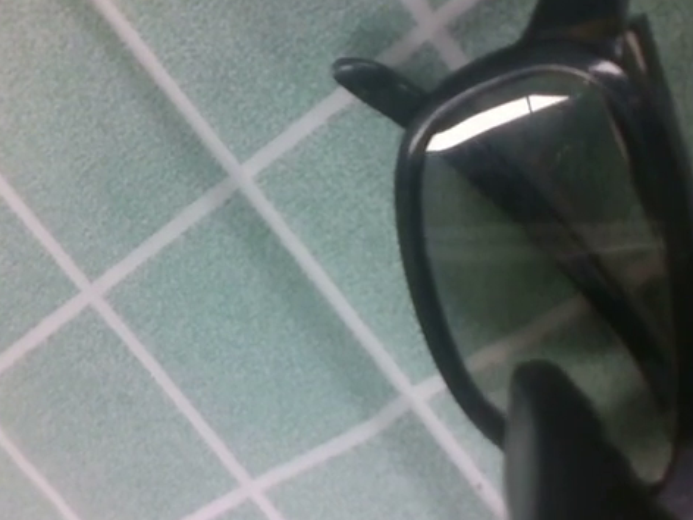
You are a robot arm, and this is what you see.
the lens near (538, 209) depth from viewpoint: 14 cm
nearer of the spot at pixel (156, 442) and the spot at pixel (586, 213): the spot at pixel (586, 213)
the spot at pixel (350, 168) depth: 15 cm
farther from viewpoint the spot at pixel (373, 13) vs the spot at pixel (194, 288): the spot at pixel (194, 288)
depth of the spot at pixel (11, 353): 18 cm
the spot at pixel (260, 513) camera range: 18 cm
